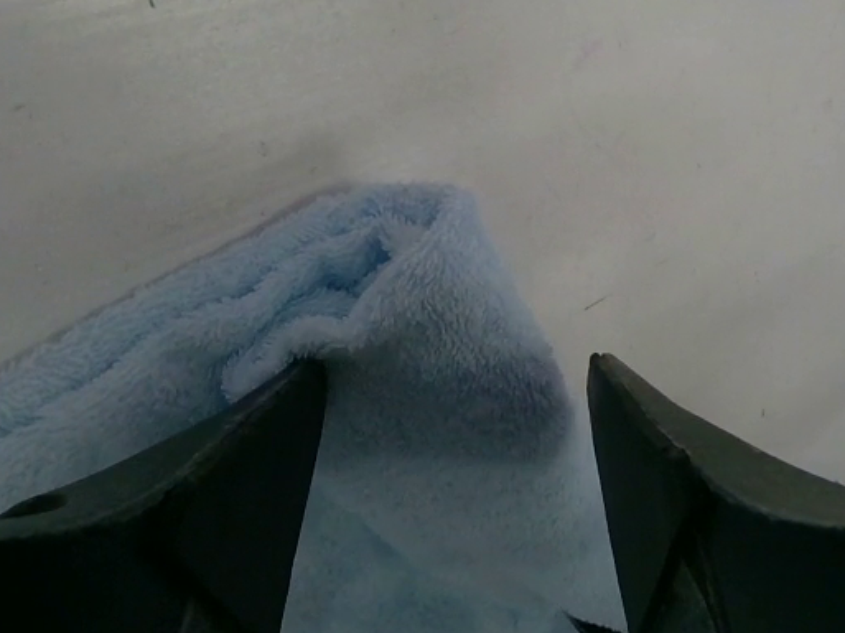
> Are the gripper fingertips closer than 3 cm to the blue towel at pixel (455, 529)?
no
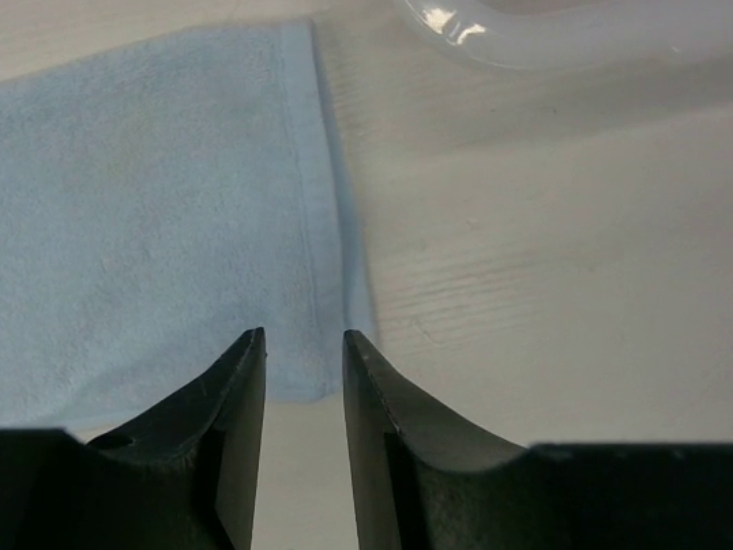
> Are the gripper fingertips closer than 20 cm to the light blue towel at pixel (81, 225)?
yes
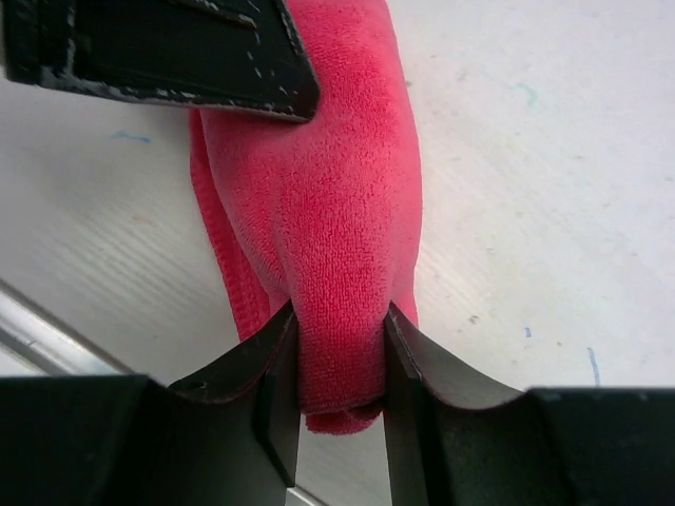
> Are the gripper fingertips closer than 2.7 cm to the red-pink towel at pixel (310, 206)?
no
